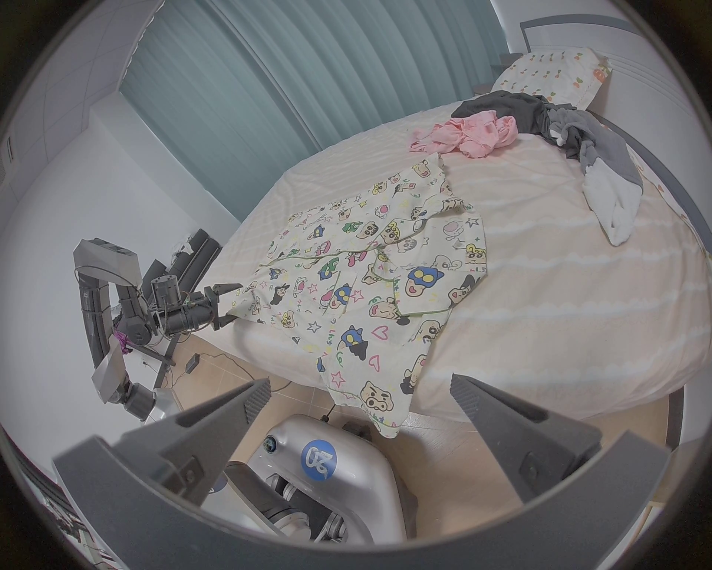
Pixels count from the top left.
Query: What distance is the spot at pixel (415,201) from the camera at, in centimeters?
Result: 37.0 centimeters
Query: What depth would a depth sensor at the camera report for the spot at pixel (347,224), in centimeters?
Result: 45.2 centimeters
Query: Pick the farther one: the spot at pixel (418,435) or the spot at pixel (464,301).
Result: The spot at pixel (418,435)
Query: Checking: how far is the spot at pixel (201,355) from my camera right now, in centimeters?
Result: 133.1 centimeters
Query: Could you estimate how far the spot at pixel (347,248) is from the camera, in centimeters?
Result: 39.2 centimeters
